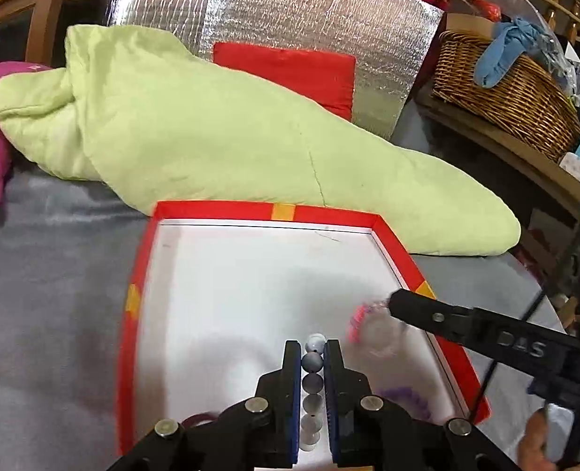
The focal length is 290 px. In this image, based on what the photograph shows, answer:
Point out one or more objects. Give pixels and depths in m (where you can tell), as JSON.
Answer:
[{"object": "pale green duvet", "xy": [214, 131], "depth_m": 0.271}, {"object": "purple bracelet", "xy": [407, 398]}, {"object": "wicker basket", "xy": [505, 94], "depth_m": 0.490}, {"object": "red cushion", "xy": [285, 70], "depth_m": 0.706}]

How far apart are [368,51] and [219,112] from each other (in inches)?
28.50

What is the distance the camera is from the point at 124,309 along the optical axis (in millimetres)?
206

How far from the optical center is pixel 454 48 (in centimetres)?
57.8

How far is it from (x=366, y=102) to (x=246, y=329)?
84.5 cm

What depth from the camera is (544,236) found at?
633mm

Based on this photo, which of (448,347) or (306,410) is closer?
(306,410)

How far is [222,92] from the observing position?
0.904 ft

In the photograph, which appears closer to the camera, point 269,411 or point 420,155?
point 269,411

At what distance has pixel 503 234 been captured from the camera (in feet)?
1.332

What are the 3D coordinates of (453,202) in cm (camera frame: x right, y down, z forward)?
(24.0, -5.5, 37.8)

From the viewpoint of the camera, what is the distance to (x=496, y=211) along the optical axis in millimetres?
405

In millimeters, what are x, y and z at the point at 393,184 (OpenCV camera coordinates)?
(131, -69, 351)

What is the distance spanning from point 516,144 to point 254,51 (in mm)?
712

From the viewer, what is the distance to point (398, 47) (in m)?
0.724

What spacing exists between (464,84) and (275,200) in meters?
0.640

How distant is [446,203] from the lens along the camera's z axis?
371mm

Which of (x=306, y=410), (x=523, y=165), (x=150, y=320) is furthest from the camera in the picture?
(x=523, y=165)
